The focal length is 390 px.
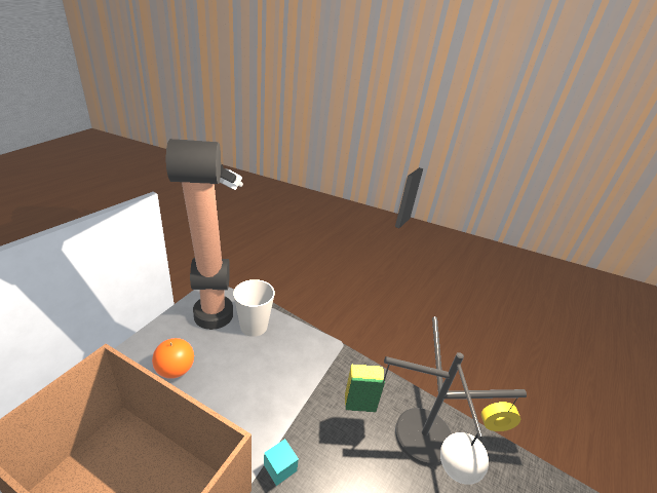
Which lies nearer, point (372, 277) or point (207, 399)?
point (207, 399)

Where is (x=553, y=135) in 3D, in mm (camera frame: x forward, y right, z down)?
(2323, 1358, -671)

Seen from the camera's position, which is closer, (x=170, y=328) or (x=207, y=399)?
(x=207, y=399)

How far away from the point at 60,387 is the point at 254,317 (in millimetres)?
374

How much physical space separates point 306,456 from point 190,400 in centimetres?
25.4

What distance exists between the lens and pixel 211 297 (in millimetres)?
880

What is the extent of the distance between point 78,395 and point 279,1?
2.638 metres

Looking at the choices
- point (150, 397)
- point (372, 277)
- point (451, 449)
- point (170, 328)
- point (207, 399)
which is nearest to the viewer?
point (451, 449)

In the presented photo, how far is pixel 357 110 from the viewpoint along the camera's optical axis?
8.790ft

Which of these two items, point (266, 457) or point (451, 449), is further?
point (266, 457)

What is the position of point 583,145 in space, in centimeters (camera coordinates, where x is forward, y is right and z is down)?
(229.3, 151.8, -60.2)

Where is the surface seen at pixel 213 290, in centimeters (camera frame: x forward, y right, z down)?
(87.0, -26.1, 9.8)

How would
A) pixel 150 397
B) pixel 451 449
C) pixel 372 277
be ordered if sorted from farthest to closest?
pixel 372 277 → pixel 150 397 → pixel 451 449

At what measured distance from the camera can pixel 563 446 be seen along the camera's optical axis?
1.515 m

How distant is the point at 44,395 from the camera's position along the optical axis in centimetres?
56.5

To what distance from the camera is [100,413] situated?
0.680 meters

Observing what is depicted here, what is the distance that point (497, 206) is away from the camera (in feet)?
8.721

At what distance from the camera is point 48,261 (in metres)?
0.941

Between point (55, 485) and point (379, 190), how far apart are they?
257.6 centimetres

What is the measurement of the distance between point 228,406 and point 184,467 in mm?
130

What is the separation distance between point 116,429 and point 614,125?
270.3 cm

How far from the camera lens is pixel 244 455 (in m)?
0.551

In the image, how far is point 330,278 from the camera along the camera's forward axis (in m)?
2.210
